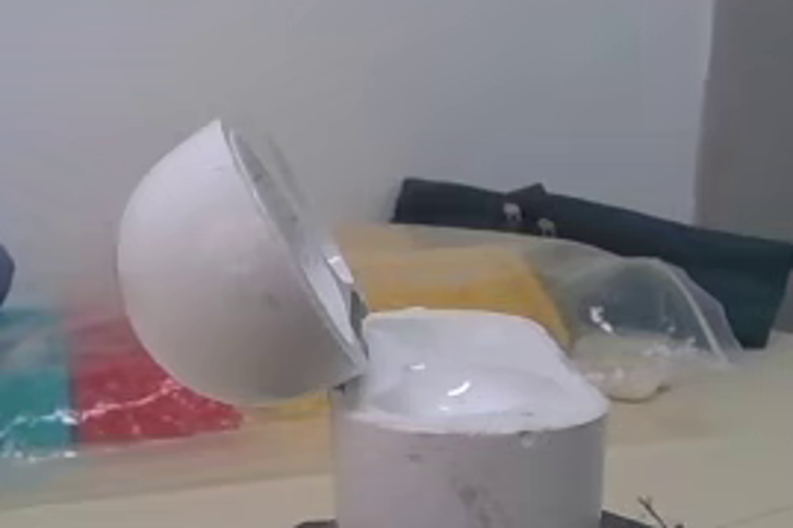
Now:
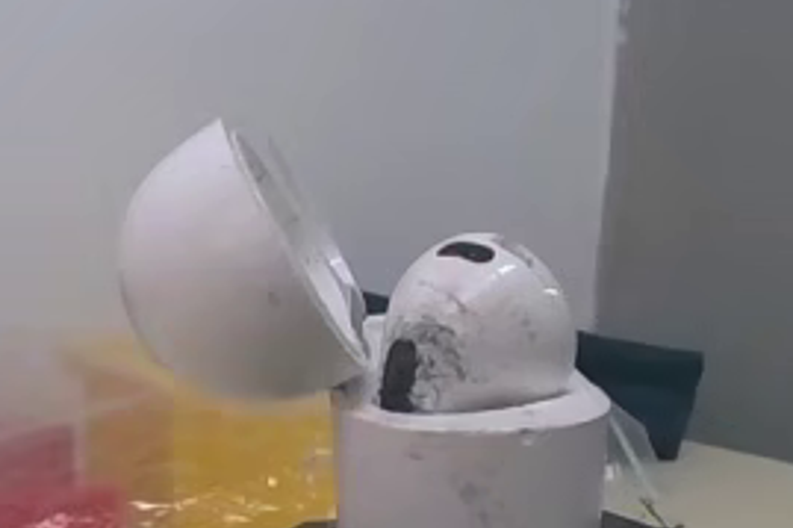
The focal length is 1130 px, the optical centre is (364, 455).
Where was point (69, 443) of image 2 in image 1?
hidden
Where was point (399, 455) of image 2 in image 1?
moved
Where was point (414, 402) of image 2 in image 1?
moved
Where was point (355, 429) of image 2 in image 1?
moved
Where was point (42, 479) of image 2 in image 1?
hidden
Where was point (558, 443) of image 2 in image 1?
moved
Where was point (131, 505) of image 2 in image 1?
hidden
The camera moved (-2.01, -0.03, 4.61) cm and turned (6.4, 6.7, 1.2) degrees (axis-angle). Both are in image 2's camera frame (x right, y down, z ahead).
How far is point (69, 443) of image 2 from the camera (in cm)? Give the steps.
In image 1: hidden, so can't triangulate
Depth ≈ 49.7 cm
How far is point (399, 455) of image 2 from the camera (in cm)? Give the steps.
In image 1: it moved, so can't triangulate
Depth ≈ 7.8 cm
